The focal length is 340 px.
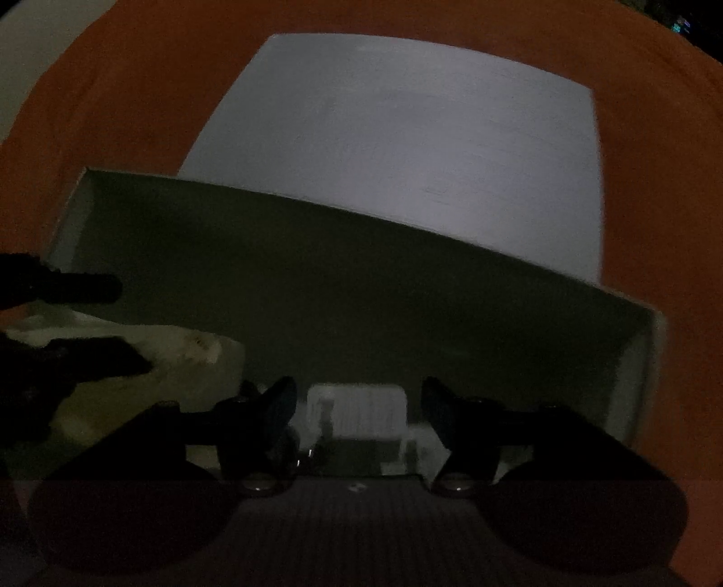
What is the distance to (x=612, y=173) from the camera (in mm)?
261

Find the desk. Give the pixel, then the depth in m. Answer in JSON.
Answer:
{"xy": [148, 90], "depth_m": 0.381}

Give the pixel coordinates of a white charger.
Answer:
(361, 413)

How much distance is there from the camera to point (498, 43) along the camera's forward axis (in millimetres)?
306

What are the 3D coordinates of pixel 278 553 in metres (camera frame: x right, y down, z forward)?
(-0.014, 0.038, 0.041)

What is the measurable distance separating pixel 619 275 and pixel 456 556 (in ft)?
1.018

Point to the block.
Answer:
(180, 365)

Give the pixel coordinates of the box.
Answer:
(641, 375)

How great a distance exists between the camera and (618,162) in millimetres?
261

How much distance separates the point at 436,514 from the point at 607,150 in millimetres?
393

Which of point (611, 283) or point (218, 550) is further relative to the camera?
point (611, 283)

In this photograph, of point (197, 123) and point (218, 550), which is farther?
point (197, 123)

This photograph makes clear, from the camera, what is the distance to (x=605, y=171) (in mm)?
262

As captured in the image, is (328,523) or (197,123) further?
(197,123)

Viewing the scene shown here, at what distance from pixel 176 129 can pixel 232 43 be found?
18.6 centimetres

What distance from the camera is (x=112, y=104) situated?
1.286 feet

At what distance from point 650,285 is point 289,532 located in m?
0.353

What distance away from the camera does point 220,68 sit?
0.362 meters

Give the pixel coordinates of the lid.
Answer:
(407, 134)

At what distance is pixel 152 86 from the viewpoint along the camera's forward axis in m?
0.383

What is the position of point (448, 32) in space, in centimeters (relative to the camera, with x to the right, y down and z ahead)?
(10.9, -36.7, 31.9)

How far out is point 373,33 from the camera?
33.4cm
